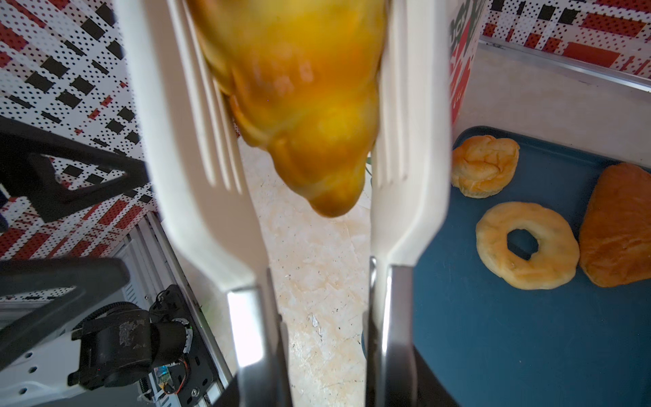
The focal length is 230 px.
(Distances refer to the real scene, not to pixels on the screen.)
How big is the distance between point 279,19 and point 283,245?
0.40 meters

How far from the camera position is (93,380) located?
267 millimetres

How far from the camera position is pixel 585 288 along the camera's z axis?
27.0 cm

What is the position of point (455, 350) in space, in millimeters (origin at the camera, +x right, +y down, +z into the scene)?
(159, 180, 289)

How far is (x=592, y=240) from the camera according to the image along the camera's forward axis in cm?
26.1

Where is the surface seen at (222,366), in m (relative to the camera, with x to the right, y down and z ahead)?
(-0.178, 0.262, 0.378)

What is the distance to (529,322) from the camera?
0.28 meters

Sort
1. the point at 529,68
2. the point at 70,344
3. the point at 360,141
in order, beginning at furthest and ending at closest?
the point at 529,68 → the point at 70,344 → the point at 360,141

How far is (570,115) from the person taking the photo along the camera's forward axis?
1.135 feet

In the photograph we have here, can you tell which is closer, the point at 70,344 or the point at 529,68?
the point at 70,344

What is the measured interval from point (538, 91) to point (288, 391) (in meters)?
0.52

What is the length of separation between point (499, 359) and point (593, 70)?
0.45m

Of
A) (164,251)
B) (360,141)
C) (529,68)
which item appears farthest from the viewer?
(164,251)

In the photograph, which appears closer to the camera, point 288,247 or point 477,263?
point 477,263

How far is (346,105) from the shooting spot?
64mm

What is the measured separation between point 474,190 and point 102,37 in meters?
0.62

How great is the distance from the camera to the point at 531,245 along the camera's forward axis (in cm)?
30.1

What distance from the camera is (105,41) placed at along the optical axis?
1.230ft

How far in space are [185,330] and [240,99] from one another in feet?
1.56

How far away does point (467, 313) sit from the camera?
0.30 m

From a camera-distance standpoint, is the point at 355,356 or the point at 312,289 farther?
the point at 312,289

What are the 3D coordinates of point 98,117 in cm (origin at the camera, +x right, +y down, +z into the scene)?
(-42.5, -13.9, 41.8)

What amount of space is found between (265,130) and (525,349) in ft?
1.21
